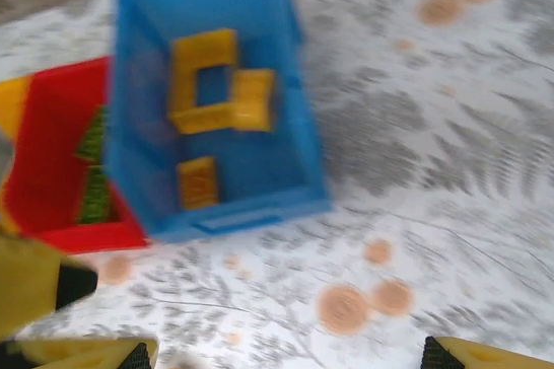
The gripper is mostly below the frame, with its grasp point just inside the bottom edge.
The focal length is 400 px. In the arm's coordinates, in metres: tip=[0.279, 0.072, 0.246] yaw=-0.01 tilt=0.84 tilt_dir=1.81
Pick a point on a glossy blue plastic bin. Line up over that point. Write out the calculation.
Glossy blue plastic bin: at (270, 173)
Spot straight below the gripper: (364, 357)
Error right in the image ≈ -0.073 m
Error up in the image ≈ 0.163 m
Image right, in the arm's axes = (cos(yaw), sin(yaw)) = (cos(-0.01), sin(-0.01)) = (1.000, -0.010)
Image up, in the arm's axes = (-sin(yaw), cos(yaw)) = (0.010, 1.000)
Move = error right × image right + error up × image up = -0.073 × (1.000, -0.010) + 0.163 × (0.010, 1.000) = (-0.071, 0.164) m
New position = tip + move = (0.279, 0.072) + (-0.071, 0.164) = (0.208, 0.236) m
Length of the move = √((-0.071)² + 0.164²) = 0.179 m
Already lined up (within 0.02 m)? 0.179 ≥ 0.02, so no
